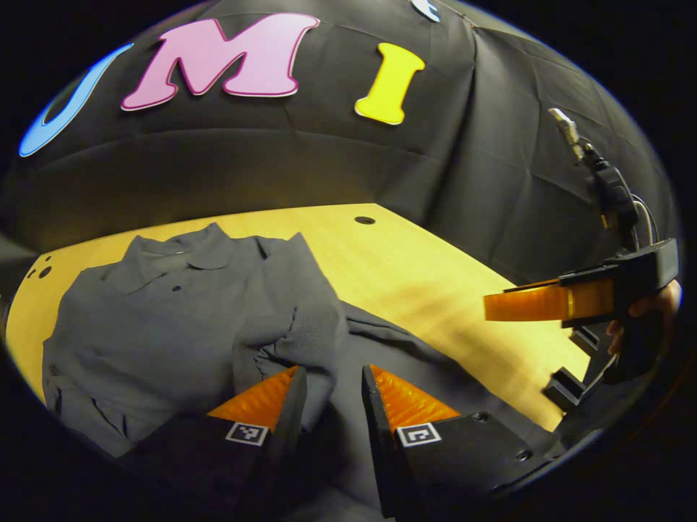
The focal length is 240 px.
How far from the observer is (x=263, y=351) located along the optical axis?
0.189m

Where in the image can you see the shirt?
(176,318)

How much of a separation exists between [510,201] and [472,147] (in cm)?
19.9

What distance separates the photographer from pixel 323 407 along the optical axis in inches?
5.88

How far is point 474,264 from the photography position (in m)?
0.446

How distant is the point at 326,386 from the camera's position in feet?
0.547

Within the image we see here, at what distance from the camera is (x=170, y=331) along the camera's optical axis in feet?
0.617

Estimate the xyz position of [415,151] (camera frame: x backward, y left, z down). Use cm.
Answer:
(-59.4, -20.2, -36.7)

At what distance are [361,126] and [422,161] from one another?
0.808ft

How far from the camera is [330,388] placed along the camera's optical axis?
0.167 metres

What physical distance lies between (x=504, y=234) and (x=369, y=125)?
519 mm

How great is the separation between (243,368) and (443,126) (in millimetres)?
783

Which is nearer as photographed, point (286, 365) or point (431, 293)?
point (286, 365)

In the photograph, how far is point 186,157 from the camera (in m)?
0.338

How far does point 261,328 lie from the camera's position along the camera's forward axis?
0.211m

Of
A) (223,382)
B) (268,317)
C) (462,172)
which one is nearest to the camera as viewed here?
(223,382)

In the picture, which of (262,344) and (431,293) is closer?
(262,344)

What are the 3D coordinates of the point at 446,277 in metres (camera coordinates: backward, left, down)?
(-0.384, -0.173, 0.032)
